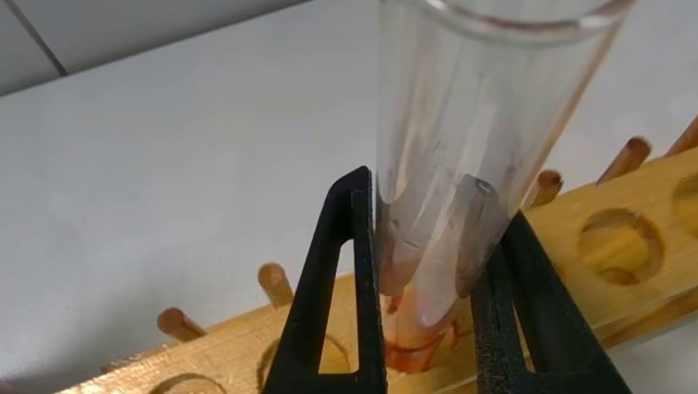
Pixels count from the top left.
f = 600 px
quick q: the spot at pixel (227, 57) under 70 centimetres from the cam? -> Yes.
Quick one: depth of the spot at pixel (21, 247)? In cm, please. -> The camera is 26.4 centimetres from the spot at pixel (21, 247).
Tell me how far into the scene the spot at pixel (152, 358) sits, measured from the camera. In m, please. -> About 0.147 metres from the camera.
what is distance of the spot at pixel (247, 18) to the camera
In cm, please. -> About 31.8 centimetres.
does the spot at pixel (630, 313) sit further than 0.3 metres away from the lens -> No.
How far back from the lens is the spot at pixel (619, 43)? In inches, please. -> I'd say 11.5 inches.
